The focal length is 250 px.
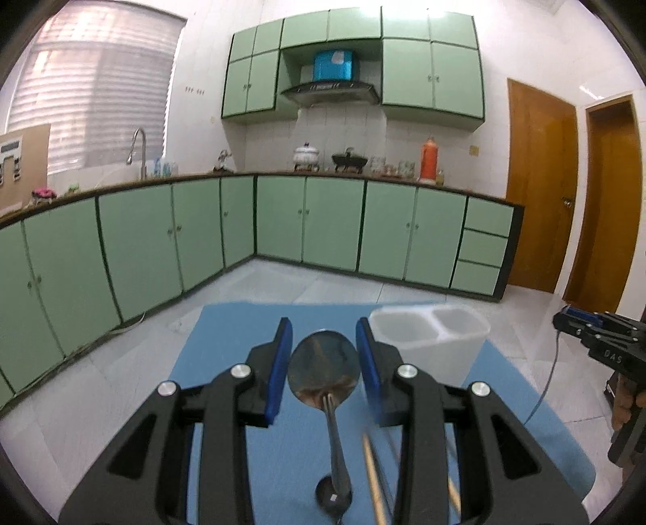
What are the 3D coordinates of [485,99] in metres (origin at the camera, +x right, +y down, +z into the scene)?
(1.474, -1.527, 1.529)

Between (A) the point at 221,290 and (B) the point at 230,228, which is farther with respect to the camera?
(B) the point at 230,228

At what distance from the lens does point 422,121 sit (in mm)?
1767

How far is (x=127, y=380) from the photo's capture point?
739 millimetres

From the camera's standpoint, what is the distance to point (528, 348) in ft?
3.55

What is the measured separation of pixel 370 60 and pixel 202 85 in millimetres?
1600

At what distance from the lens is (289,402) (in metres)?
0.28

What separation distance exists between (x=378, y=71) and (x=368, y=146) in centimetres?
81.5

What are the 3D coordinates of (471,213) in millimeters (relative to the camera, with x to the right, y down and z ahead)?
(1013, -367, 1482)

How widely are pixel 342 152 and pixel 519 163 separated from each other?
67.69 inches

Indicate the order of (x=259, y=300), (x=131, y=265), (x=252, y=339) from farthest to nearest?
(x=259, y=300)
(x=131, y=265)
(x=252, y=339)

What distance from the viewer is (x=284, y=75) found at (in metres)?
1.79

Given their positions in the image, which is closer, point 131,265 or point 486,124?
point 131,265

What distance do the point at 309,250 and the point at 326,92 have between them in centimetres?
135.0

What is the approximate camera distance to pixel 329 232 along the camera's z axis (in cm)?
191.8

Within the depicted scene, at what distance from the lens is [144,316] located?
3.887ft

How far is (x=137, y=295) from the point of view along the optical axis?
1095mm
